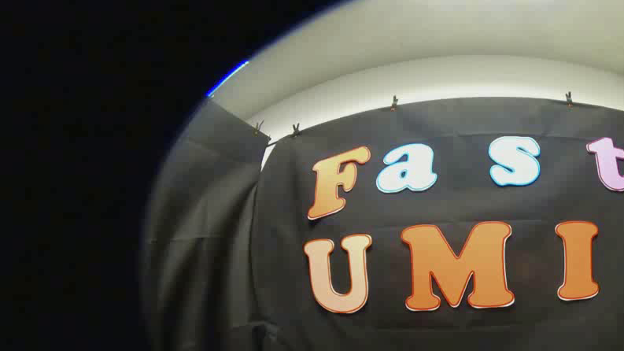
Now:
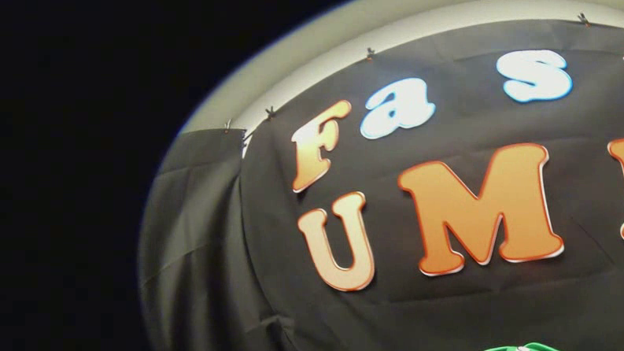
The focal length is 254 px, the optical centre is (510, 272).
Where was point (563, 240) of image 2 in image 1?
[514, 295]
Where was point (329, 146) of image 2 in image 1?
[346, 187]
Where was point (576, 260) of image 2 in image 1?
[522, 309]
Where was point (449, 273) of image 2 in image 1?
[428, 310]
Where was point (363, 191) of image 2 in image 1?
[372, 235]
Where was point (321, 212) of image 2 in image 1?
[329, 243]
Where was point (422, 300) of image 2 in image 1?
[403, 329]
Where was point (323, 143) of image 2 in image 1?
[342, 183]
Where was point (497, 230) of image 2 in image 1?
[468, 283]
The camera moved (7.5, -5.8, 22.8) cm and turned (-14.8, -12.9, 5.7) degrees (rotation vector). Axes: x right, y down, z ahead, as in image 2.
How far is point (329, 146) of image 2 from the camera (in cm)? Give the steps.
In image 1: (346, 187)
Lens distortion: too large to triangulate
Depth by eye ~ 52.7 cm
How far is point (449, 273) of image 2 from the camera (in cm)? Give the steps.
In image 1: (428, 310)
Lens distortion: too large to triangulate
Depth by eye ~ 64.5 cm
